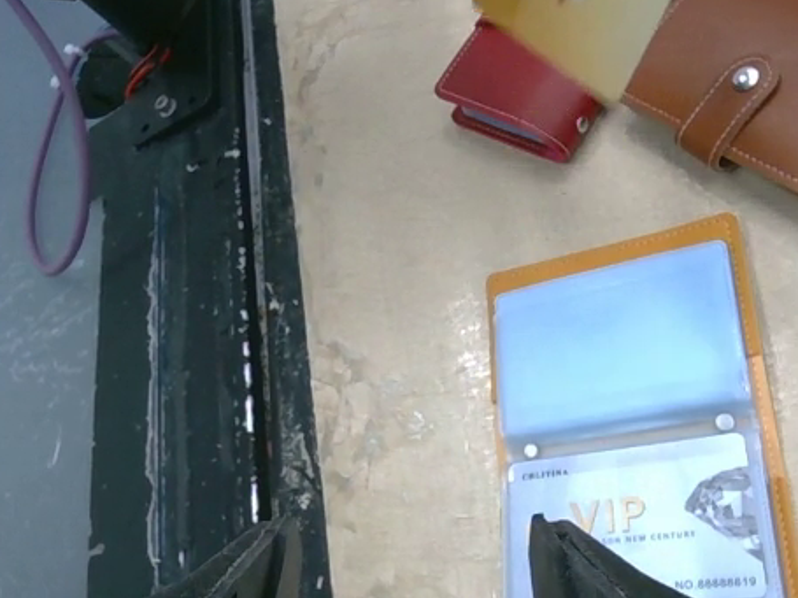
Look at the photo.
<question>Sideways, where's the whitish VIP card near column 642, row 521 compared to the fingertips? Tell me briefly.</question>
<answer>For the whitish VIP card near column 642, row 521: 78 mm to the right.</answer>
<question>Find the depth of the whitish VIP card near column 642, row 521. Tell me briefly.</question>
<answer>Looks like 261 mm.</answer>
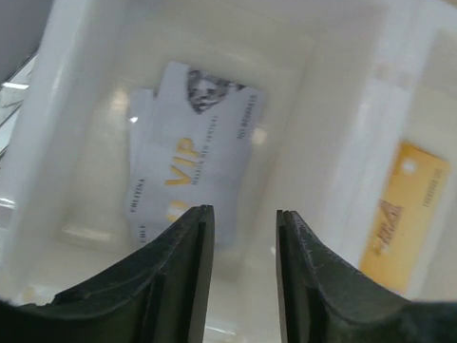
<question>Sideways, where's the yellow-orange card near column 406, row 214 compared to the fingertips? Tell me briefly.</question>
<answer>For the yellow-orange card near column 406, row 214: 94 mm to the right.</answer>
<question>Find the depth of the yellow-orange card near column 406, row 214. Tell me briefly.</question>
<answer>Looks like 252 mm.</answer>
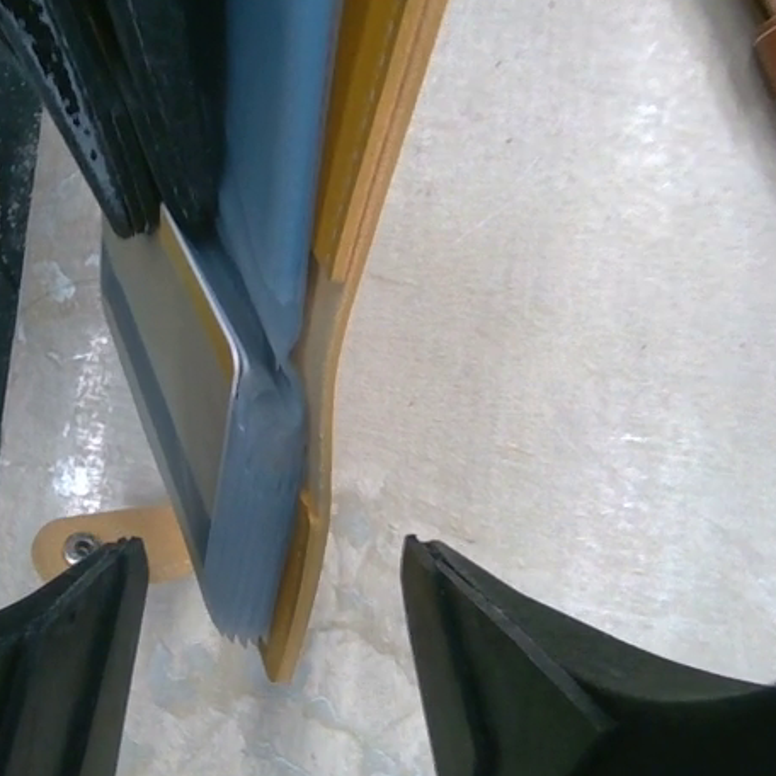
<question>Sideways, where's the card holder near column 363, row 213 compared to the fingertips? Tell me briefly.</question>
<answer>For the card holder near column 363, row 213: 10 mm to the right.</answer>
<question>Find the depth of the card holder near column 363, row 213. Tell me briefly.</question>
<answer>Looks like 75 mm.</answer>
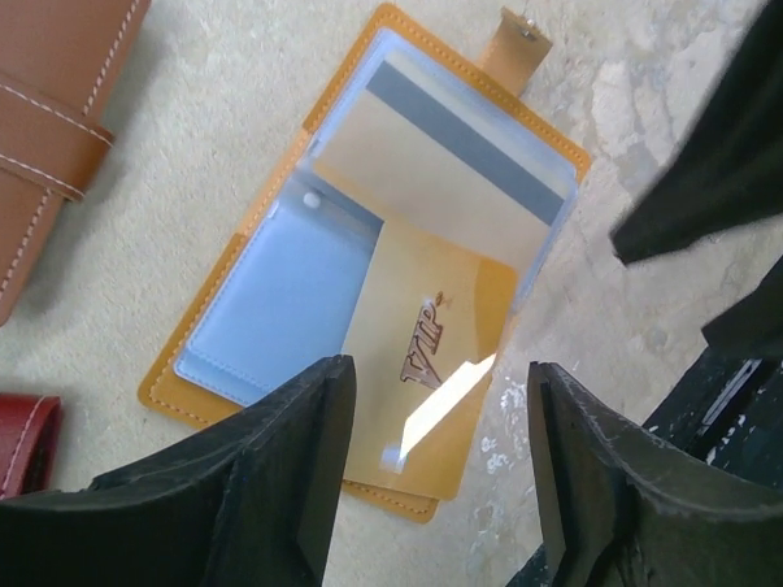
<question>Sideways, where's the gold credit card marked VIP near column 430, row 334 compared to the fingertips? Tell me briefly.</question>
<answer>For the gold credit card marked VIP near column 430, row 334: 6 mm to the left.</answer>
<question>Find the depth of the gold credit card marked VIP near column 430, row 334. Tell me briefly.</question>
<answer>Looks like 196 mm.</answer>
